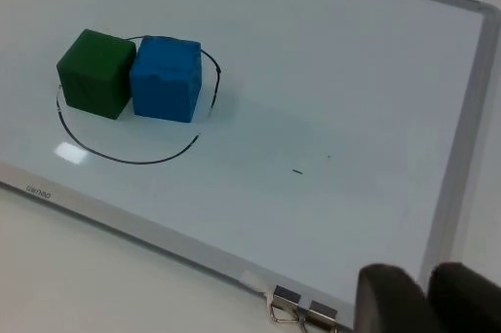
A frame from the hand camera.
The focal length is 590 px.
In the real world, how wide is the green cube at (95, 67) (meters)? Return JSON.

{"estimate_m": 0.060}

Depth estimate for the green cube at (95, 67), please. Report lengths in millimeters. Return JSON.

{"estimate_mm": 483}

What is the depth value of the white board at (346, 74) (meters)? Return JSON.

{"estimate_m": 0.544}

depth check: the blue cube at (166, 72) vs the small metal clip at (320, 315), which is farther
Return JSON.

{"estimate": "blue cube"}

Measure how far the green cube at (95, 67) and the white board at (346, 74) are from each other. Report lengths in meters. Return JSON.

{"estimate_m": 0.228}

